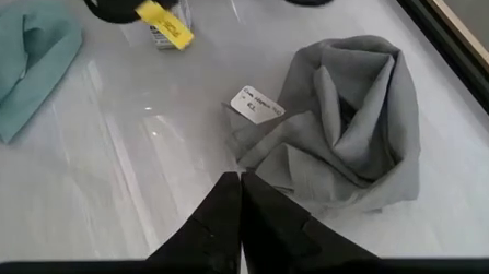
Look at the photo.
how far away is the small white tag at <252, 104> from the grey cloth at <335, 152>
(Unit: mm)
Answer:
approximately 112 mm
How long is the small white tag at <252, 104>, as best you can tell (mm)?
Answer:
approximately 44 mm
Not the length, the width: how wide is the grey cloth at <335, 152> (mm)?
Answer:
approximately 160 mm
